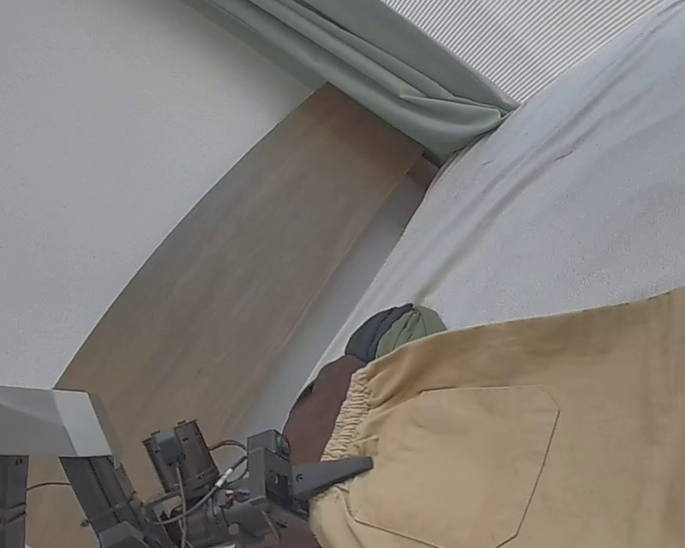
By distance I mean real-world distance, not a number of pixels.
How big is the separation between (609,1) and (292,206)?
1000 millimetres

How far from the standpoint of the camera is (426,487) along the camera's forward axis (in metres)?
0.271

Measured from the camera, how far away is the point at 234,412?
0.992m

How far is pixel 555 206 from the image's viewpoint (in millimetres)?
504

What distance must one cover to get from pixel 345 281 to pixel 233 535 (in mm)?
915

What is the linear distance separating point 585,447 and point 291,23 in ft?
4.632

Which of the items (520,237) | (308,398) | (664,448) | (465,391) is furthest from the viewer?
(308,398)

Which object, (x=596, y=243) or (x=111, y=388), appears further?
(x=111, y=388)

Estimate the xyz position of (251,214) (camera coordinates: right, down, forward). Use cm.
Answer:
(-23.7, -15.6, 121.2)

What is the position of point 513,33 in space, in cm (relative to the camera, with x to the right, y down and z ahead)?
(45.1, -72.6, 121.6)

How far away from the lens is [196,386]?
995 mm

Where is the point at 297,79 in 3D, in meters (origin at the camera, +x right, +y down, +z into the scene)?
(-0.162, -0.636, 1.497)

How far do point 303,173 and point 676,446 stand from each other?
4.073 ft

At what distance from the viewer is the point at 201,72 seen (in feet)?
4.572

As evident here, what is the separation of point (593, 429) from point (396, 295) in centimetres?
62.3

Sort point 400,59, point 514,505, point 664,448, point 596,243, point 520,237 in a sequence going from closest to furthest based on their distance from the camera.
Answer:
point 664,448, point 514,505, point 596,243, point 520,237, point 400,59

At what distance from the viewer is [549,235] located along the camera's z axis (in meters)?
0.462

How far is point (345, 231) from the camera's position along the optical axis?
1.283 meters

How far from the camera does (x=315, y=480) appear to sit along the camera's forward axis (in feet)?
1.111

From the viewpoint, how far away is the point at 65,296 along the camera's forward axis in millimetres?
1017

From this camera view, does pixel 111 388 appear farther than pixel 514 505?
Yes

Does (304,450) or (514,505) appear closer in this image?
(514,505)

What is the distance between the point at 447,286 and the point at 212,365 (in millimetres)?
620
